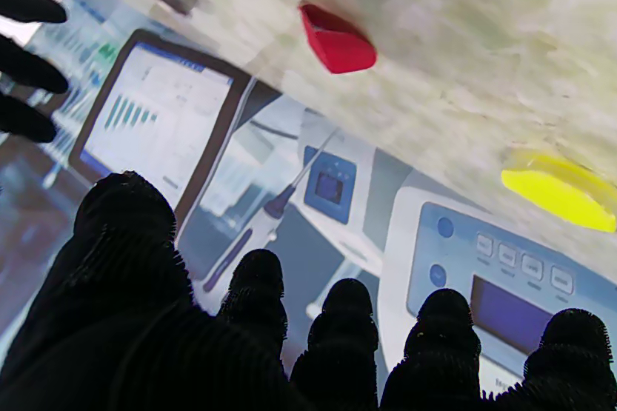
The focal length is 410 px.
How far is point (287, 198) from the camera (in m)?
0.67
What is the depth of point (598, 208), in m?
0.27
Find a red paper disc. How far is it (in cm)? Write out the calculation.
Position in the image: (337, 43)
Opposite edges: (306, 1), (359, 70)
Size in pixels = sqrt((359 - 306)^2 + (70 - 1)^2) = 87 px
True size ≈ 6.7 cm
Depth = focal length * true size / size in pixels = 410 * 6.7 / 87 = 31.6 cm
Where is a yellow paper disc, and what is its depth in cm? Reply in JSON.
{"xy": [566, 196], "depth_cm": 28.3}
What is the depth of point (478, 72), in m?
0.24
